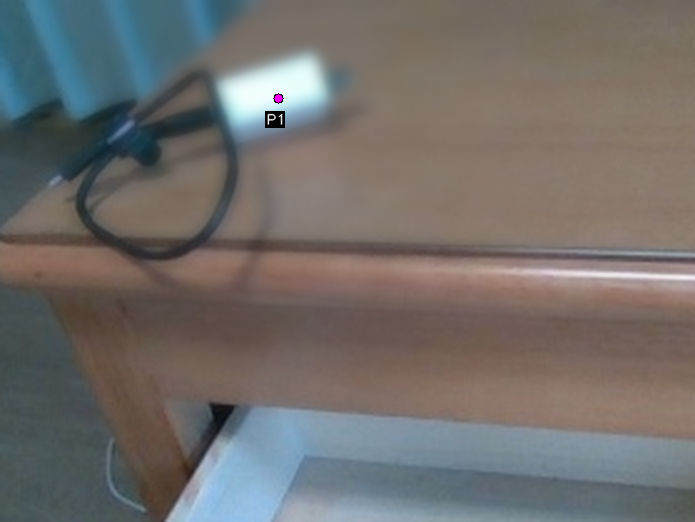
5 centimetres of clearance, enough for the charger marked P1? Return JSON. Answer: {"estimate": true}
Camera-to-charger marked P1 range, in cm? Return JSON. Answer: {"estimate_cm": 44.1}
